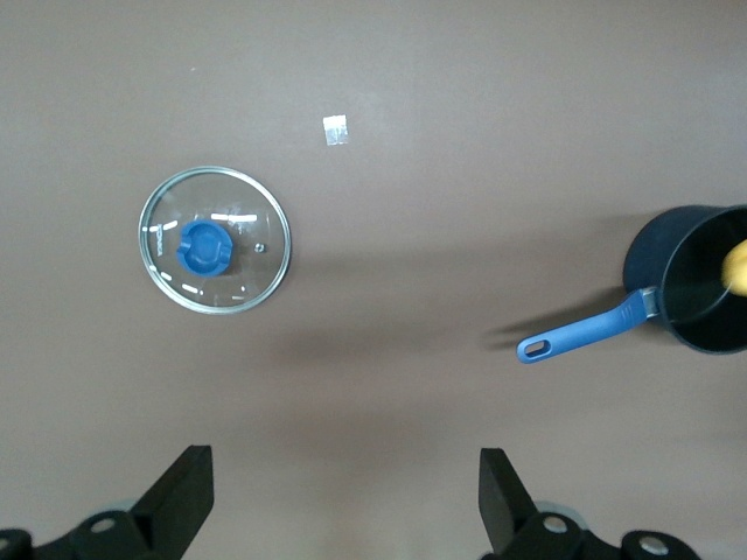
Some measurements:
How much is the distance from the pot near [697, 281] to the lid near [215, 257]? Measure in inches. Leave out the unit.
23.1
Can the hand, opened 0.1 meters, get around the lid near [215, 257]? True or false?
False.
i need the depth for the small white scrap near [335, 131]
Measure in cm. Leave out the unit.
50.2
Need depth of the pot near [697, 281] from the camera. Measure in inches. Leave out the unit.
22.4
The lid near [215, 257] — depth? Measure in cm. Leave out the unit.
47.9
